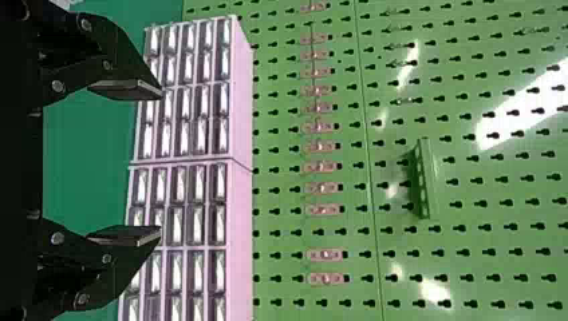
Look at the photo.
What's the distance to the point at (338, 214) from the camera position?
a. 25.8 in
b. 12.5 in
a
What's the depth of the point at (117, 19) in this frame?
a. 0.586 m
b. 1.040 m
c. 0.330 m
a
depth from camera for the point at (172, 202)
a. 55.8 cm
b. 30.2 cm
a
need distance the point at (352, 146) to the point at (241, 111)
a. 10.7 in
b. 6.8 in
a
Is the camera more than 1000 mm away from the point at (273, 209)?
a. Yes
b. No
b
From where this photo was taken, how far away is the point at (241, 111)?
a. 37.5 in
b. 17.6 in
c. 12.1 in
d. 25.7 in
d
